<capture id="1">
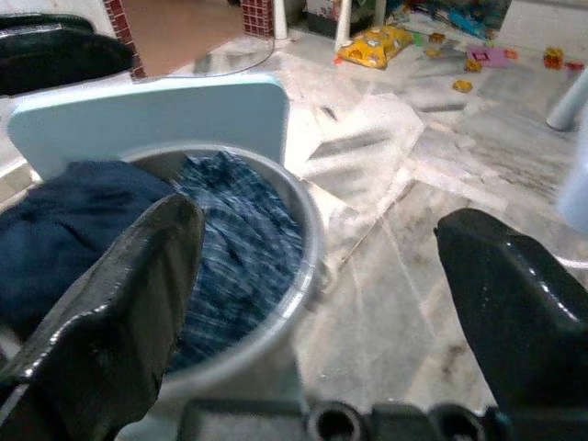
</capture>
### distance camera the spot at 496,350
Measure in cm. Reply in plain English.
The camera is separated from the spot at 496,350 by 7.6 cm.

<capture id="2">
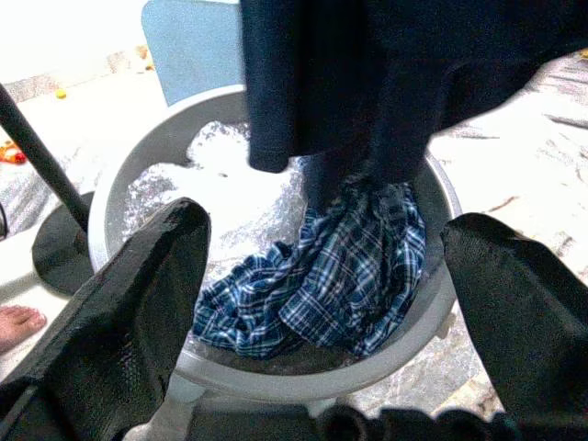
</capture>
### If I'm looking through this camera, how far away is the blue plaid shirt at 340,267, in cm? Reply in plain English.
The picture puts the blue plaid shirt at 340,267 at a depth of 32.6 cm.

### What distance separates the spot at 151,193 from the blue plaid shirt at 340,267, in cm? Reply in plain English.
The direct distance between the spot at 151,193 and the blue plaid shirt at 340,267 works out to 19.4 cm.

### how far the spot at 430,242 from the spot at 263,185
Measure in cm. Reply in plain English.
In the real scene, the spot at 430,242 and the spot at 263,185 are separated by 18.0 cm, point to point.

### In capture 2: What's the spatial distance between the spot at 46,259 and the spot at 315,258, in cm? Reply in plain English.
A straight line from the spot at 46,259 to the spot at 315,258 would be 86.3 cm long.

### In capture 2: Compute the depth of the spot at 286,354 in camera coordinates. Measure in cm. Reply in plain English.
Looking through the camera, the spot at 286,354 is about 33.6 cm away.

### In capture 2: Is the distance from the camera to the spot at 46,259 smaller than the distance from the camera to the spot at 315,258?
Nope

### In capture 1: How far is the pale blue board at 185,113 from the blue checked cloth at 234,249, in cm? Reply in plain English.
The blue checked cloth at 234,249 lies at a distance from the pale blue board at 185,113 of about 24.3 cm.

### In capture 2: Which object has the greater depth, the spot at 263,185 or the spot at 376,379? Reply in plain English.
Between the spot at 263,185 and the spot at 376,379, the one lying at greater depth is the spot at 263,185.

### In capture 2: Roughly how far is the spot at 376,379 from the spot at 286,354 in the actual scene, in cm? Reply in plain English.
Between the spot at 376,379 and the spot at 286,354, the distance is 9.7 cm.

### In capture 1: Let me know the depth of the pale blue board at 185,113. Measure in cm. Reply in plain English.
The pale blue board at 185,113 has a depth from the camera of 53.1 cm.

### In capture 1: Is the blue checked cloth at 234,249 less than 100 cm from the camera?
Yep

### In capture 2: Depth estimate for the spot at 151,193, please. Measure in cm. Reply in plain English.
Relative to the camera, the spot at 151,193 sits at a depth of 35.8 cm.

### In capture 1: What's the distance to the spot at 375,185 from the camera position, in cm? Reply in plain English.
The z-distance from the camera to the spot at 375,185 is 128.0 cm.

